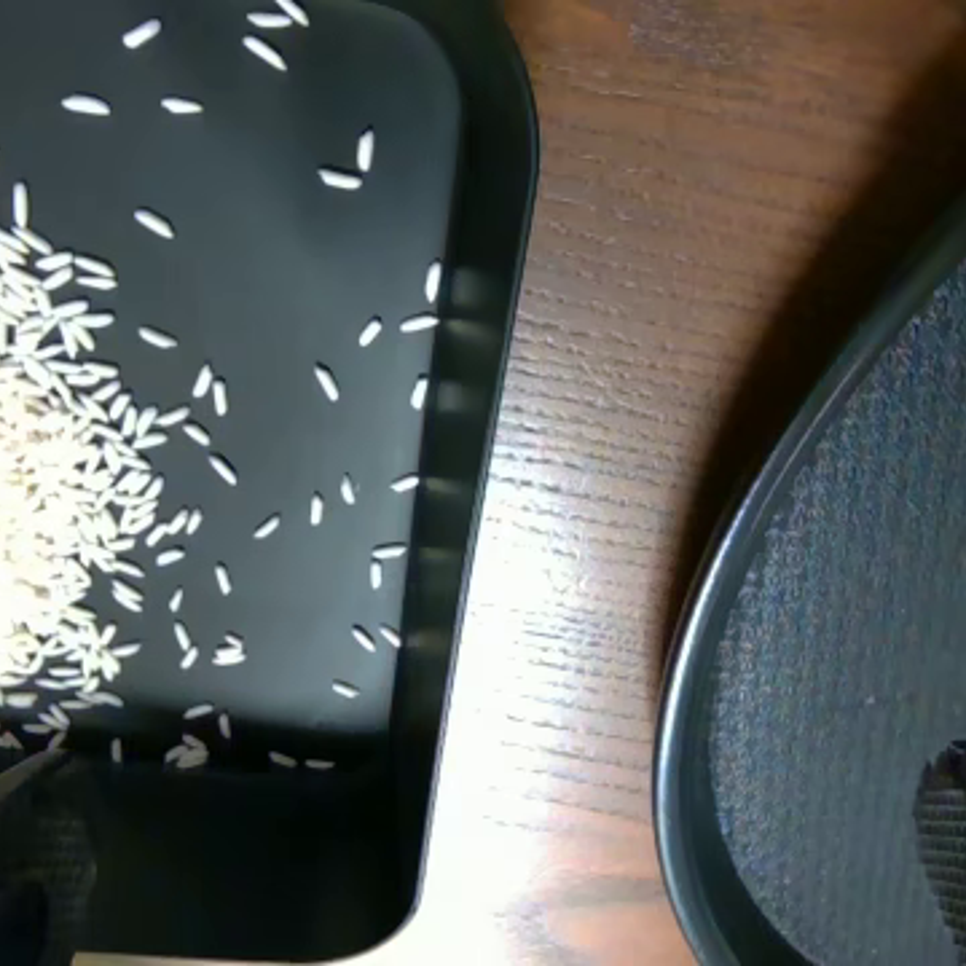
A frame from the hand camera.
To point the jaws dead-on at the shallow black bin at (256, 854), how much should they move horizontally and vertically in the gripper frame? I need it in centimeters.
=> Left 5.6 centimeters and down 8.6 centimeters
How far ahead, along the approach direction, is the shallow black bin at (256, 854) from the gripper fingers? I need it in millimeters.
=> Around 66 millimeters
